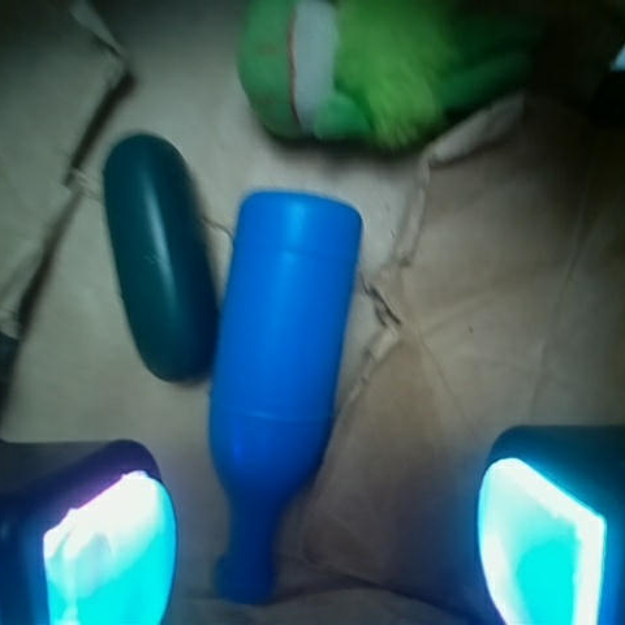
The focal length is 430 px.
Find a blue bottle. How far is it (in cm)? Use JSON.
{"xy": [297, 240], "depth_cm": 10.6}
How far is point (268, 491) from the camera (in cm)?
11.2
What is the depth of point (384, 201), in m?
0.14
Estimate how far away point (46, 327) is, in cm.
13.2
